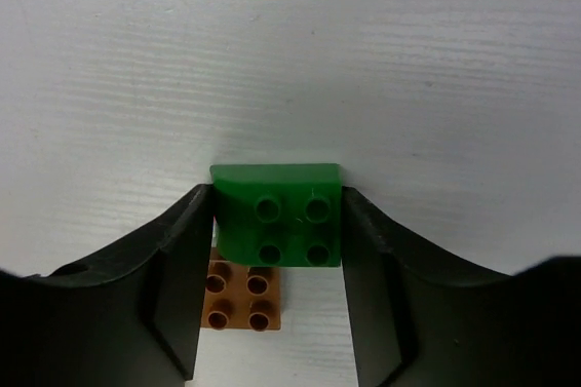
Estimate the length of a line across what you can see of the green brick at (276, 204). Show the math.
Real size ≈ 3.4 cm
Endpoints: (276, 165), (276, 265)
Size in the image = 265 − 165 = 100 px
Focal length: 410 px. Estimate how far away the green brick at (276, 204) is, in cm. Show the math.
Depth = focal length × real size ÷ size in the image = 410 × 3.4 ÷ 100 = 13.9 cm
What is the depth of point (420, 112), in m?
0.140
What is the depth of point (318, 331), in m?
0.165
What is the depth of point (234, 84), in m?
0.142
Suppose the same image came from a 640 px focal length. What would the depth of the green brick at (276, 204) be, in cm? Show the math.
Depth = focal length × real size ÷ size in the image = 640 × 3.4 ÷ 100 = 21.8 cm
